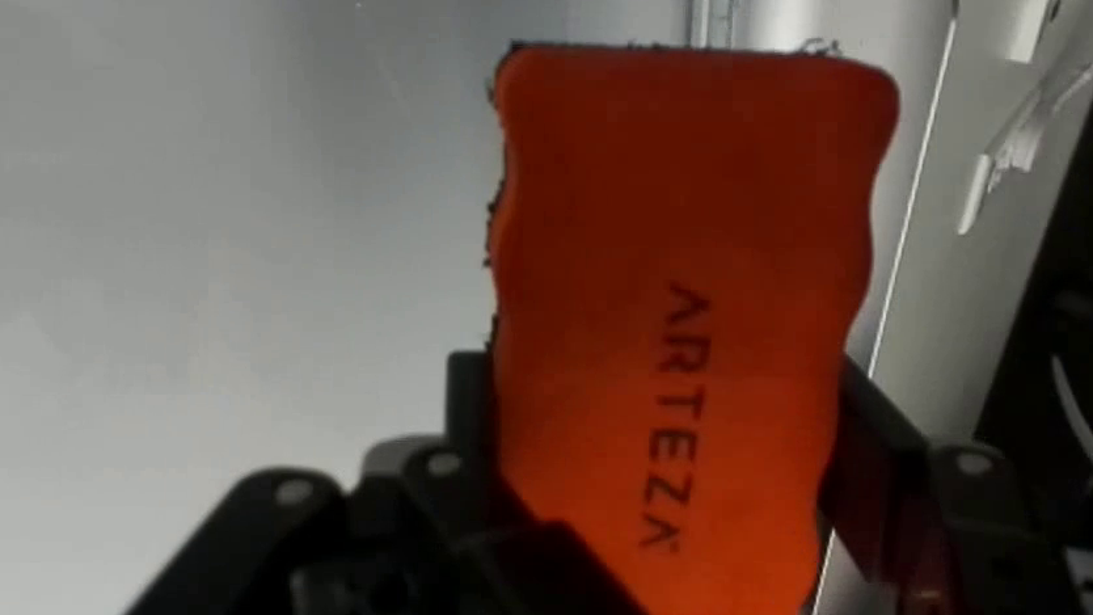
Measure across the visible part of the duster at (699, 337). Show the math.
Real size ≈ 5.1 cm
Edges: (497, 329), (844, 343)
Apparent size = √((844 - 497)² + (343 - 329)²) = 347 px
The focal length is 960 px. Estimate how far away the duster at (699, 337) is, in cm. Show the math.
Distance from the camera = focal length · real size / apparent size = 960 · 5.1 / 347 = 14.1 cm
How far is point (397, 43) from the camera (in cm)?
20.5
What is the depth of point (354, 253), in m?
0.220
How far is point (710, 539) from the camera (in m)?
0.150
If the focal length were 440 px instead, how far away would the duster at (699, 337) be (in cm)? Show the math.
Distance from the camera = focal length · real size / apparent size = 440 · 5.1 / 347 = 6.5 cm
